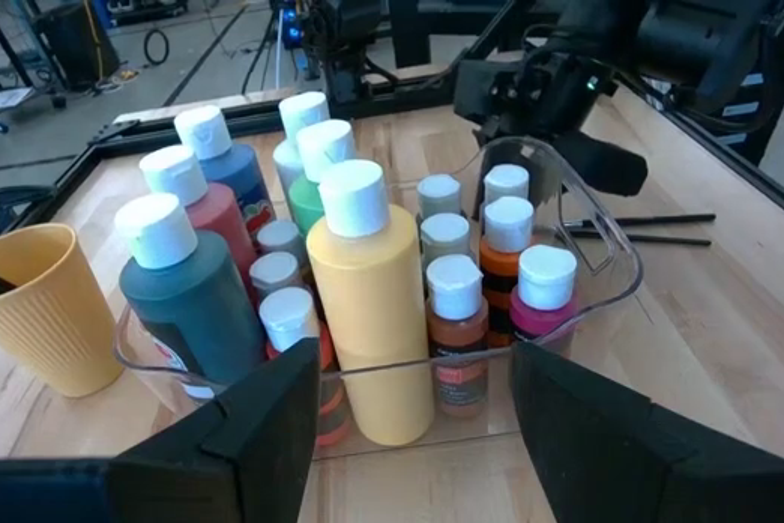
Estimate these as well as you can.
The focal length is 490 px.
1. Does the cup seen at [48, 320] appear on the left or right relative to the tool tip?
left
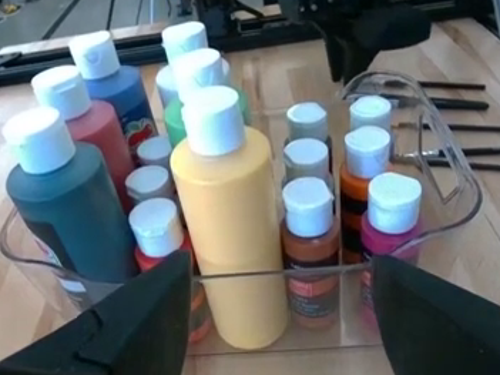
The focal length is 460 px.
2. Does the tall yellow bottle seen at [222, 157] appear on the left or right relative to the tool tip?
left
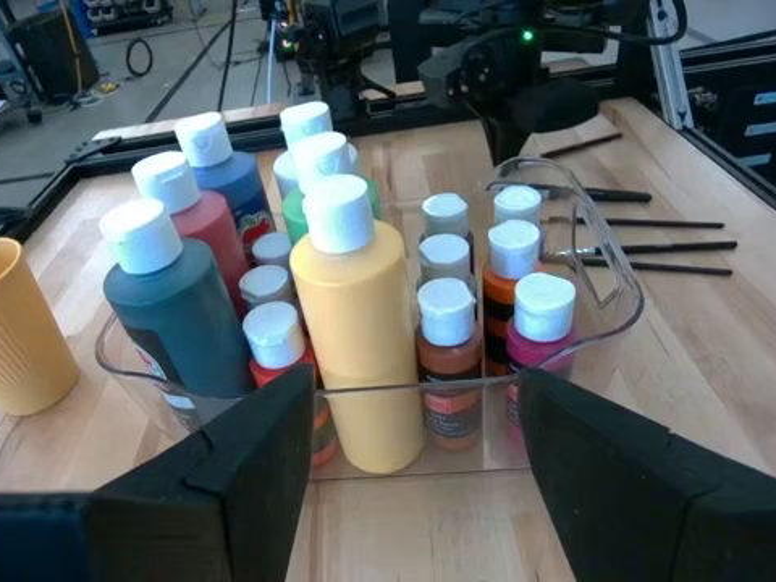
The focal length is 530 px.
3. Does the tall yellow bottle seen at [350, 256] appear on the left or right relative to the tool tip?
left
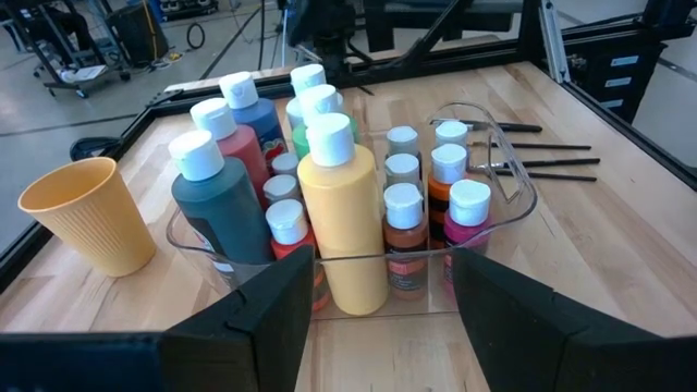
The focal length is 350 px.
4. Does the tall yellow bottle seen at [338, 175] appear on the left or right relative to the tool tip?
left
